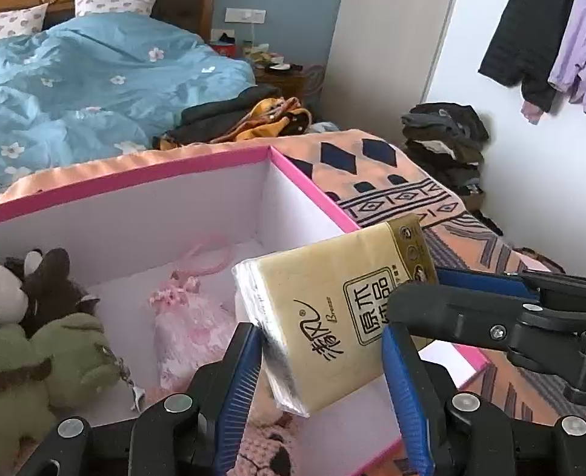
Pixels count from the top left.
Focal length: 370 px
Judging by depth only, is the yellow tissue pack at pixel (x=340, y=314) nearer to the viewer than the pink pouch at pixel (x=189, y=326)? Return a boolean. True
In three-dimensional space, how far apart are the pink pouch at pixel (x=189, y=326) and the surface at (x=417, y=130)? 152.4 centimetres
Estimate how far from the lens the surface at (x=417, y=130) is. 153.5 centimetres
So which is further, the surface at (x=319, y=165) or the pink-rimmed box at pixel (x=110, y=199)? The surface at (x=319, y=165)
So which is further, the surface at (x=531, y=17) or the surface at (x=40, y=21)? The surface at (x=40, y=21)
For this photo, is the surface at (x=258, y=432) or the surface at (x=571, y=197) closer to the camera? The surface at (x=258, y=432)
